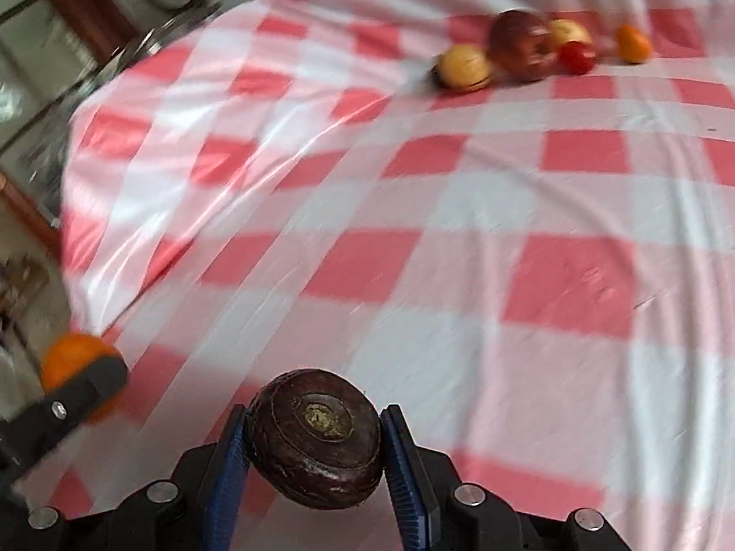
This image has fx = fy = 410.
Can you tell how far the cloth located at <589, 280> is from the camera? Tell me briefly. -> The camera is separated from the cloth located at <589, 280> by 14.1 cm.
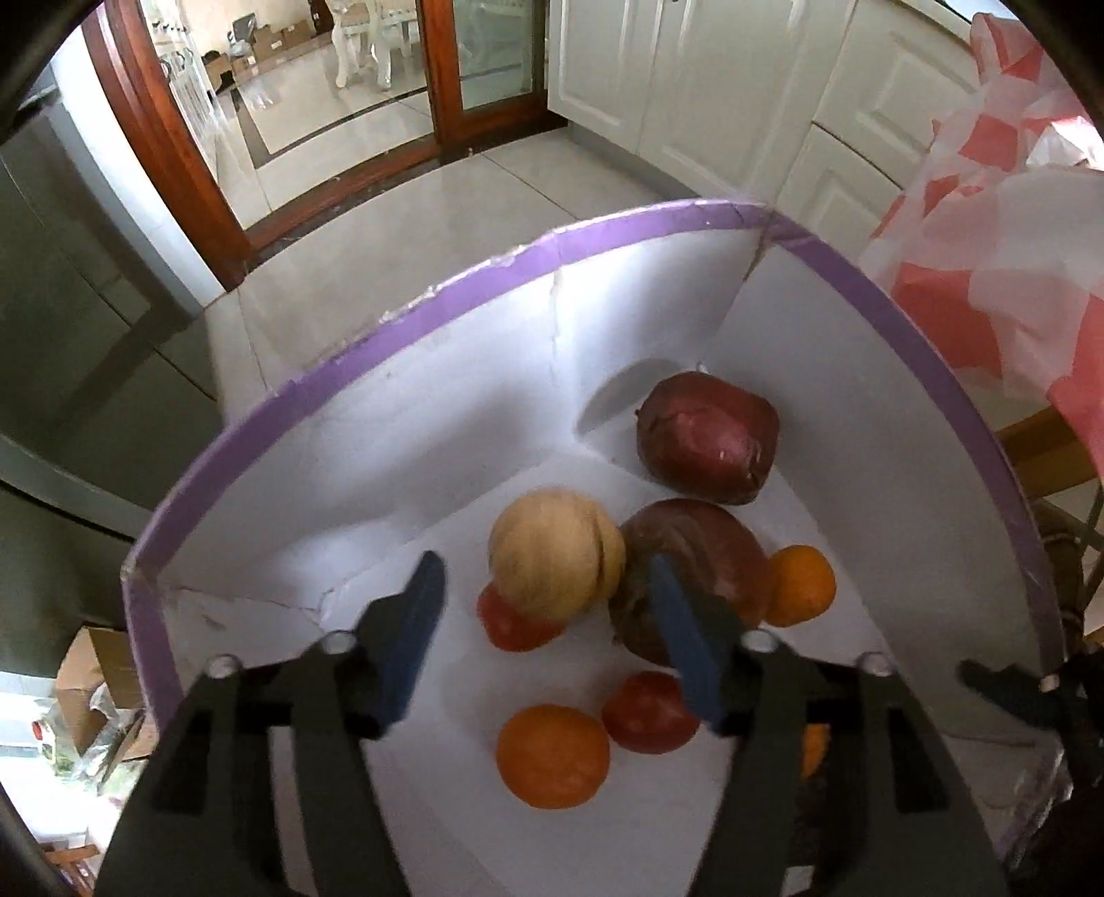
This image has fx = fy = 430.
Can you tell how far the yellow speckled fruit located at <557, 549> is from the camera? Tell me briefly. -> The camera is separated from the yellow speckled fruit located at <557, 549> by 12.7 cm.
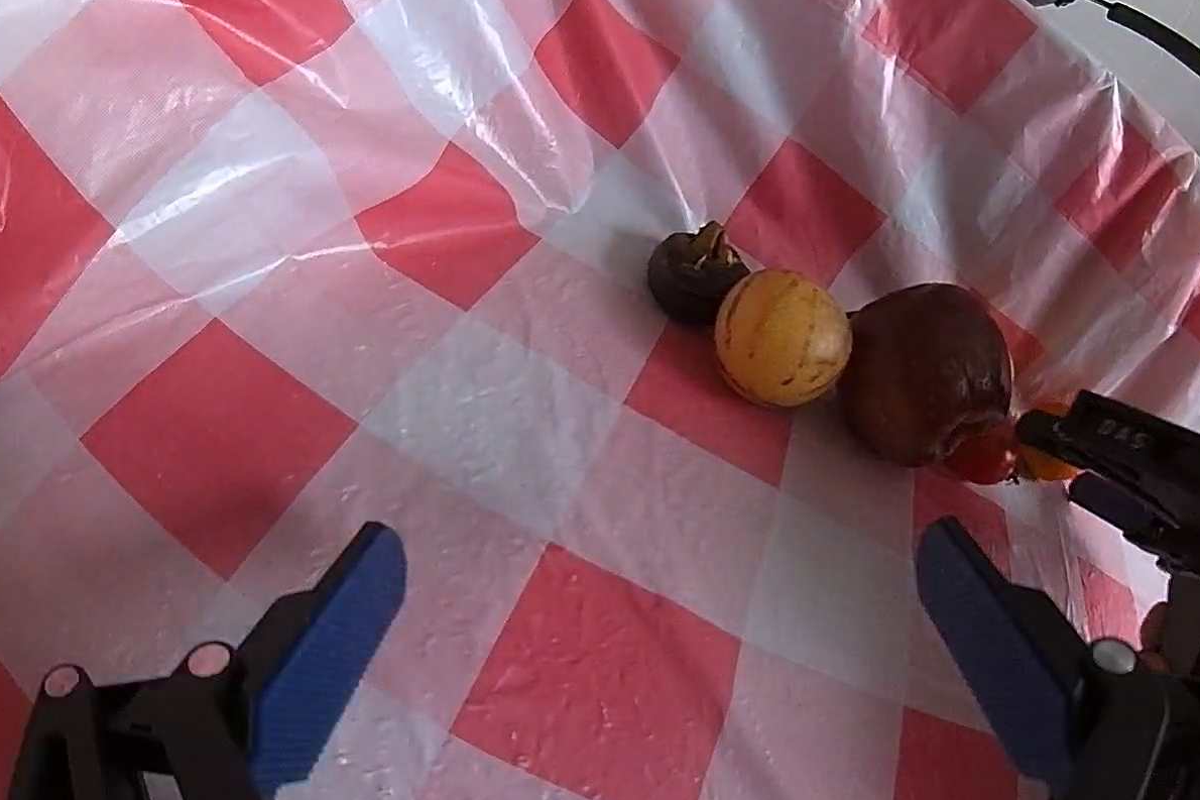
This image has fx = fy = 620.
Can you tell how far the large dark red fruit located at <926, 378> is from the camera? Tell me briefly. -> The camera is separated from the large dark red fruit located at <926, 378> by 19.2 cm.
